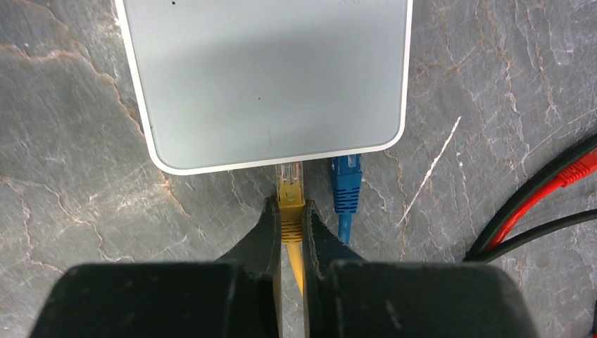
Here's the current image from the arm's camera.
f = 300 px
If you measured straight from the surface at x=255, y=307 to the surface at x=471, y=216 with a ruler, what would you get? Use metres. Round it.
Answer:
0.18
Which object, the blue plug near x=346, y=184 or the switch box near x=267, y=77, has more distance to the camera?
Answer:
blue plug
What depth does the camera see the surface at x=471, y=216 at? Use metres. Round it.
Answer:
0.19
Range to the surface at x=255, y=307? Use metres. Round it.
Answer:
0.04
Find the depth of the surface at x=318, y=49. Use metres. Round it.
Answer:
0.11
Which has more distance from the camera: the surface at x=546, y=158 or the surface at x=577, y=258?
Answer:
surface at x=577, y=258
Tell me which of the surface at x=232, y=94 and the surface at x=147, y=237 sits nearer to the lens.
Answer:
surface at x=232, y=94
